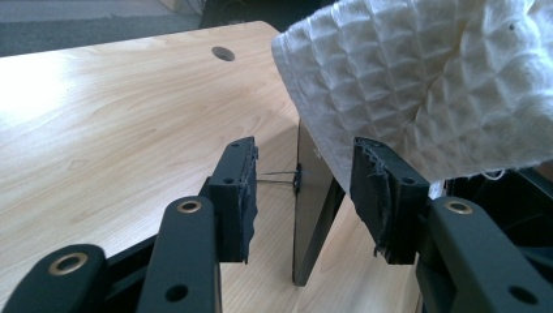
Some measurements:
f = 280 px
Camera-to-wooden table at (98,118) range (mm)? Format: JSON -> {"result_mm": 356}
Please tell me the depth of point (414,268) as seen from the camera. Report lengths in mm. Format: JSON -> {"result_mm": 411}
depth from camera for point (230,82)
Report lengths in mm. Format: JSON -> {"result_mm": 519}
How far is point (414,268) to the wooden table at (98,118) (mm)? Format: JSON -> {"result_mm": 479}
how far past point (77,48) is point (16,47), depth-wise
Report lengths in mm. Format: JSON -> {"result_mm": 765}
